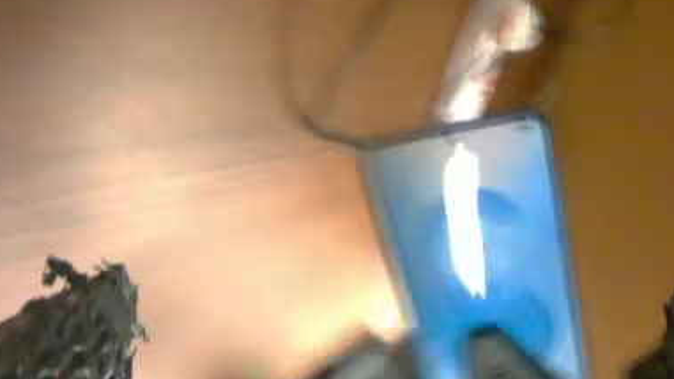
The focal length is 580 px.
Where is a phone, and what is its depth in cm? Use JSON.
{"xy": [460, 179], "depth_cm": 23.5}
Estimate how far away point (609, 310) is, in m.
0.949
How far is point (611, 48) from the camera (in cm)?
94.5
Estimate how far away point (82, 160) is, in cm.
29.2
